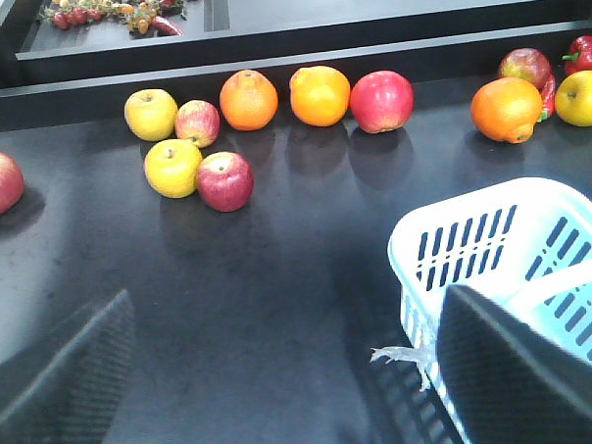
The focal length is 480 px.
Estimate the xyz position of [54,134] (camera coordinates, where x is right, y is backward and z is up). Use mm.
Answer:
(-397, -789, 143)

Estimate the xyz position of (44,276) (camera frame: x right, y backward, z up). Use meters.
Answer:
(-0.315, -0.611, -0.069)

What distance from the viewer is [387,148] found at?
73.2 cm

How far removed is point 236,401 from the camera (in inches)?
19.90

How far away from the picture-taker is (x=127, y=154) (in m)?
0.753

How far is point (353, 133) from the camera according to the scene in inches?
29.82

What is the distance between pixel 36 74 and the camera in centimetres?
83.2

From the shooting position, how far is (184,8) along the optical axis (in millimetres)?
1031

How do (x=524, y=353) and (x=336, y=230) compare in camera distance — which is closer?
(x=524, y=353)

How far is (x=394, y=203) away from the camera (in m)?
0.661

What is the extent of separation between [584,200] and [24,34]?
104.0 centimetres

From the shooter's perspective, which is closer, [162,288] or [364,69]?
[162,288]

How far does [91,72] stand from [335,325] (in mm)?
629

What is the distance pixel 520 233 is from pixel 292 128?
0.389m

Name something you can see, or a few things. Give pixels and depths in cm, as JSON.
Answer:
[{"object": "basket", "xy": [476, 214], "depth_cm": 47.1}]

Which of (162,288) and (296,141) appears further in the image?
(296,141)

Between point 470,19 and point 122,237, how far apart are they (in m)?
0.701

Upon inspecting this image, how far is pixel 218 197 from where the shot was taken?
0.627m
